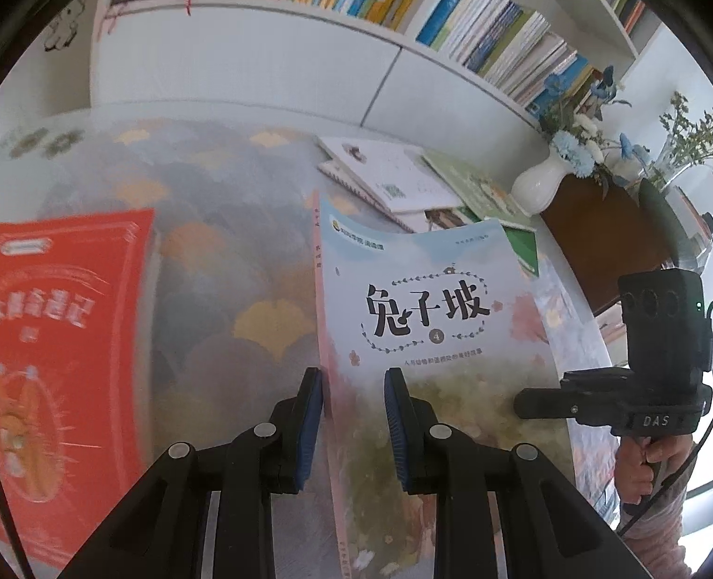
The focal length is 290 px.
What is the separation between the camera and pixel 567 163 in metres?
0.415

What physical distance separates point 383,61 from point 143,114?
0.368 meters

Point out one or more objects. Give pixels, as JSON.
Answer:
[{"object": "pale blue book", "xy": [431, 318]}]

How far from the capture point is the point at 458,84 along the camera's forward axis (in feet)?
1.275

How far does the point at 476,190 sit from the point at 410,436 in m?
0.460

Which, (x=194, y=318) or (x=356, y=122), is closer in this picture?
(x=194, y=318)

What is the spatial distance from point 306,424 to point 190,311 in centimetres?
12.6

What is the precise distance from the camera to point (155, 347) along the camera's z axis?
0.464ft

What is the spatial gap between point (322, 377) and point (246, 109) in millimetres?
420

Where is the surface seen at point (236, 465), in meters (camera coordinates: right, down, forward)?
(-0.031, 0.045, 0.060)

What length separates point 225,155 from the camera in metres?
0.268

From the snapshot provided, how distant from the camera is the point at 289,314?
0.636 feet

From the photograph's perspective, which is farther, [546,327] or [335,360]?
[546,327]

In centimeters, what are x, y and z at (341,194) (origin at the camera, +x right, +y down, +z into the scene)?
(-1.5, -10.1, 29.5)

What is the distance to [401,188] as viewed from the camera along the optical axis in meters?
0.334

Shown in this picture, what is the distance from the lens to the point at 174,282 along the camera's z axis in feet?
0.554

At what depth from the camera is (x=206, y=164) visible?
0.811 ft

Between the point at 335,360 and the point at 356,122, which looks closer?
the point at 335,360
